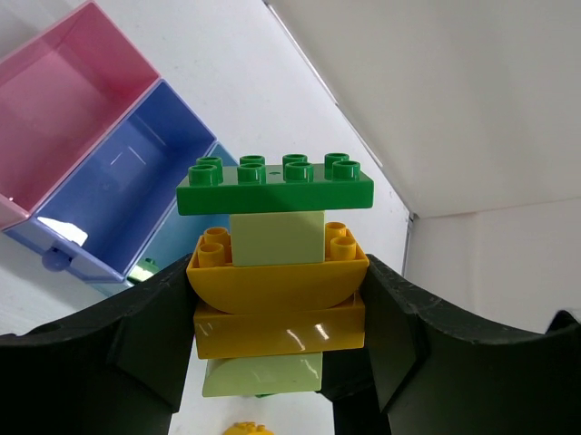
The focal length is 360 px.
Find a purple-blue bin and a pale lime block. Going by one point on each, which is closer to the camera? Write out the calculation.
Purple-blue bin: pixel (93, 227), depth ≈ 32.0 cm
Pale lime block: pixel (289, 237), depth ≈ 11.9 cm
Comparison: 11.9 < 32.0
Closer: pale lime block
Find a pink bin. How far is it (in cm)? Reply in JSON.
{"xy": [69, 83], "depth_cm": 31.8}
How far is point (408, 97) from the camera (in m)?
0.67
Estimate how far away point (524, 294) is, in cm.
72.5
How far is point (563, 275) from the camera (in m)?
0.70
